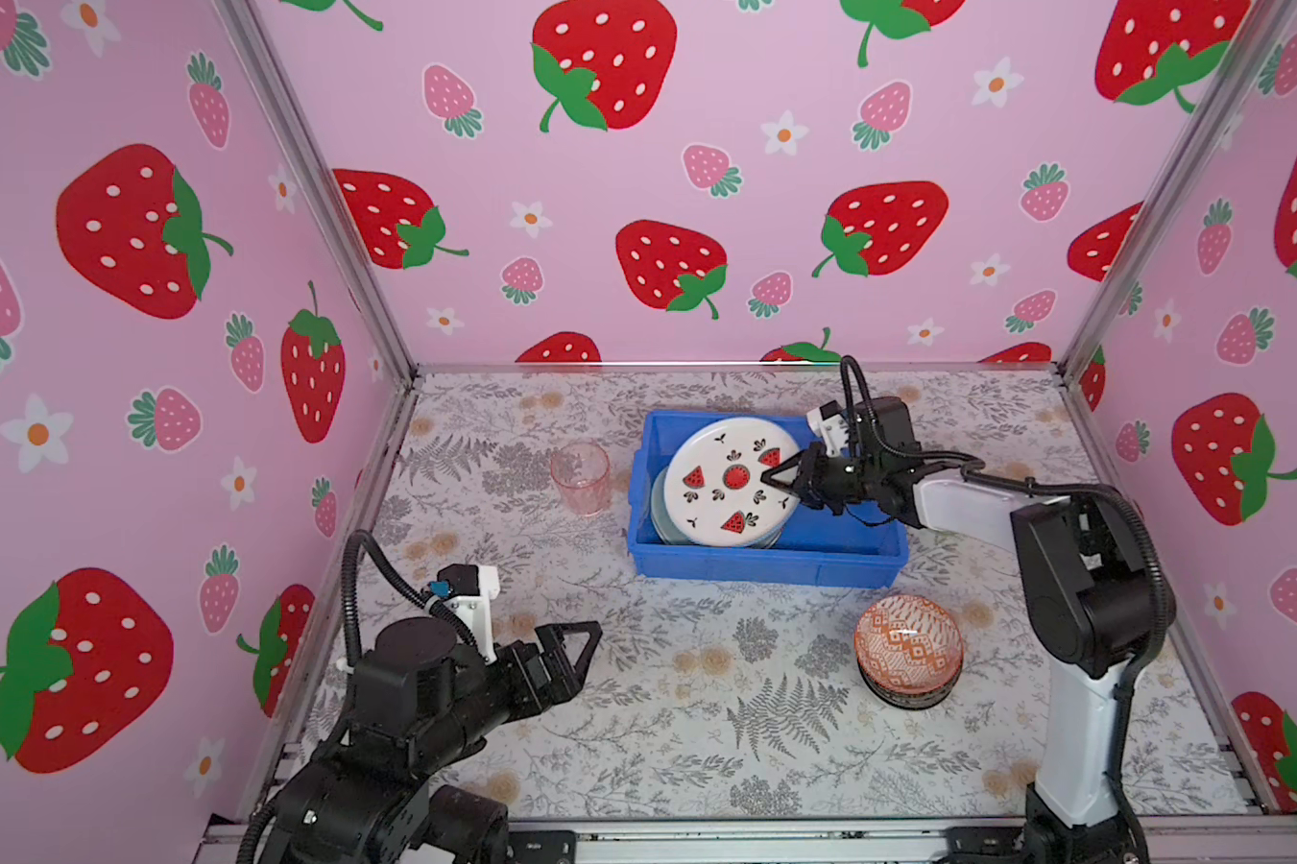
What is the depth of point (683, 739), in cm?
84.7
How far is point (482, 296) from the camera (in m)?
1.162
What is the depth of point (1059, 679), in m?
0.600
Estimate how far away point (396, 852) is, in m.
0.479
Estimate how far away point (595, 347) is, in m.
1.253
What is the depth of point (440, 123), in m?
0.935
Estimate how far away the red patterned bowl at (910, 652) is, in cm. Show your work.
Real size ≈ 12.8 cm
Edge pixels: (910, 595), (910, 709)
Apparent size = 709 − 595 = 114 px
Focal length ≈ 700 px
Distance = focal length × real size / apparent size = 700 × 12.8 / 114 = 78.6 cm
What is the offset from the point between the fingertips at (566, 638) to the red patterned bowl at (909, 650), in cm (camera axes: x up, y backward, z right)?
-5.2, -13.0, 38.4
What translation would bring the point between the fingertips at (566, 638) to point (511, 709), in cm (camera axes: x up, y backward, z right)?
-3.3, 10.0, -2.9
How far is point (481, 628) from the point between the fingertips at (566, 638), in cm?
10.9
